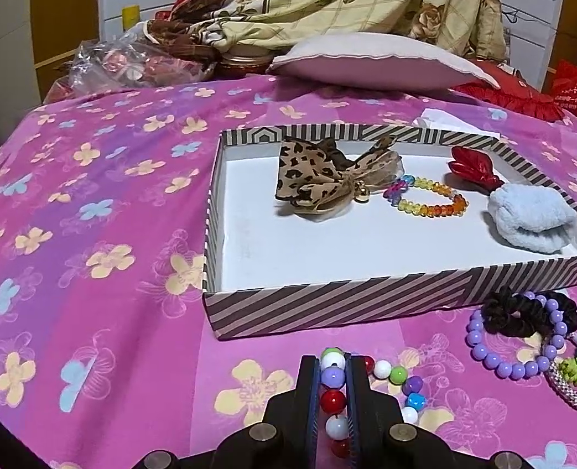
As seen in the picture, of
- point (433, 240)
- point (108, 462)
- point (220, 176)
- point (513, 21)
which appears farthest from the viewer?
point (513, 21)

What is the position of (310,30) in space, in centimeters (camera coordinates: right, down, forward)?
(4.0, -57.5, 83.0)

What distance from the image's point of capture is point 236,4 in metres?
0.86

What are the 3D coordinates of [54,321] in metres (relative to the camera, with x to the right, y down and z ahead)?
(-0.162, 0.052, 0.187)

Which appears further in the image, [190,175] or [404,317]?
[190,175]

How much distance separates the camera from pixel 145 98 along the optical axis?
625mm

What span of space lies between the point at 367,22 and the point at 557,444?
94.4 cm

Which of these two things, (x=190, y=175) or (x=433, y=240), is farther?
(x=190, y=175)

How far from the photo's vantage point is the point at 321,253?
0.761 ft

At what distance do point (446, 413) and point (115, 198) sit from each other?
1.063 ft

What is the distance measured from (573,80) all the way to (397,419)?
5.013ft

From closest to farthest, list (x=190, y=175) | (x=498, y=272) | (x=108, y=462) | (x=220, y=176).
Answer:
(x=108, y=462)
(x=498, y=272)
(x=220, y=176)
(x=190, y=175)

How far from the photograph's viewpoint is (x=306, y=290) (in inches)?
6.28

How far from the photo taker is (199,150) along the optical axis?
0.38m

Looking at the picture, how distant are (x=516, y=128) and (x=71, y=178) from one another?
0.70 m

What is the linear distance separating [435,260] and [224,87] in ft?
1.81

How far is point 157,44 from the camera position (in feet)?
2.54

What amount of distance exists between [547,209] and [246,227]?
0.25 metres

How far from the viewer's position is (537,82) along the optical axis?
3.421 feet

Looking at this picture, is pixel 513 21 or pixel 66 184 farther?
pixel 513 21

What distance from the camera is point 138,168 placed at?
352 millimetres

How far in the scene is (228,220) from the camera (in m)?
0.26

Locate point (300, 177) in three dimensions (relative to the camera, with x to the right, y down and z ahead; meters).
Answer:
(0.008, -0.042, 0.249)
